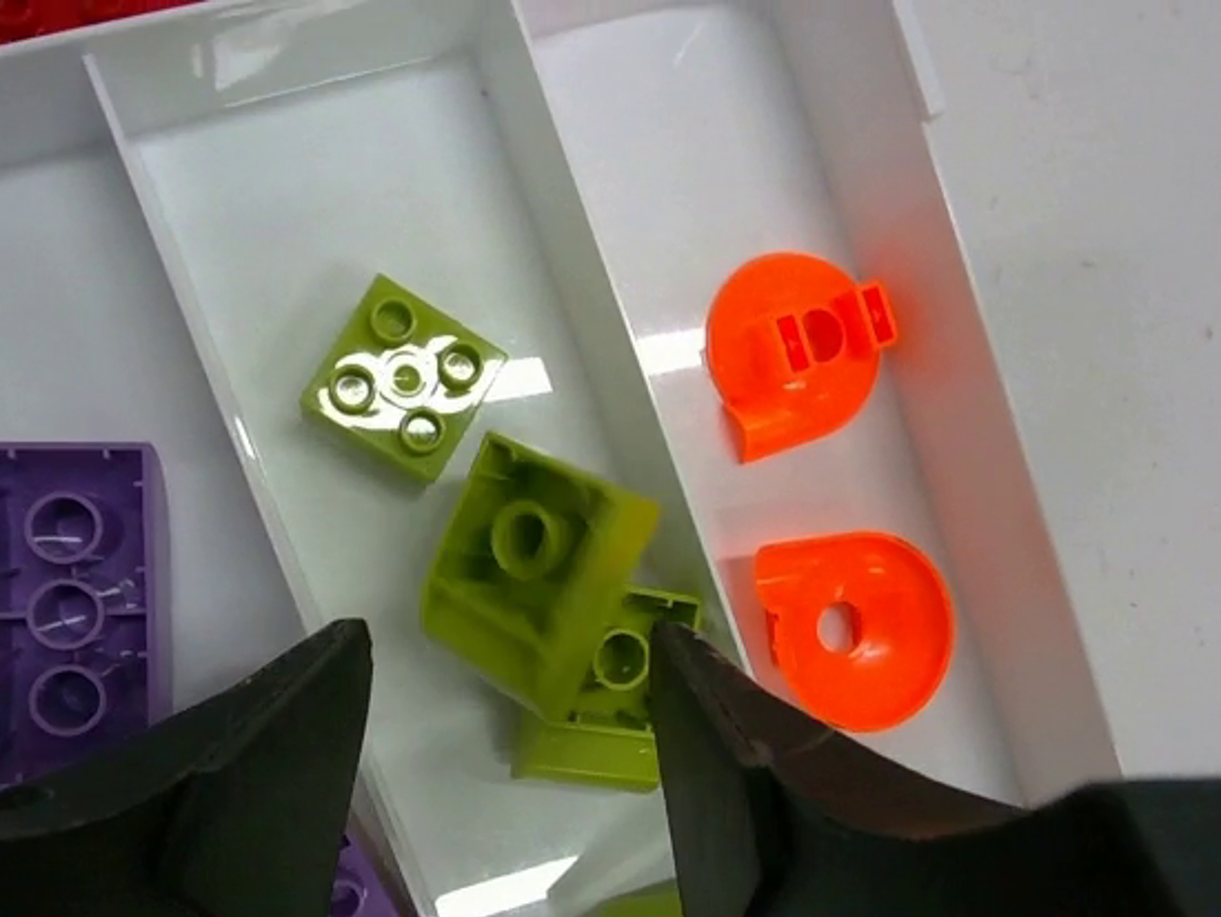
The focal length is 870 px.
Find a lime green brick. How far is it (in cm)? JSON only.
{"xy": [400, 387], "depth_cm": 17.5}
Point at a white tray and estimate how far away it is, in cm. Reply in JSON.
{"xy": [103, 209], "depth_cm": 17.9}
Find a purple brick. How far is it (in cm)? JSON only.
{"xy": [69, 600], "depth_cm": 16.0}
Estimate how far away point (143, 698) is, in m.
0.162
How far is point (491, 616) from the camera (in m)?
0.172
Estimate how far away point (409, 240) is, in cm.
19.5
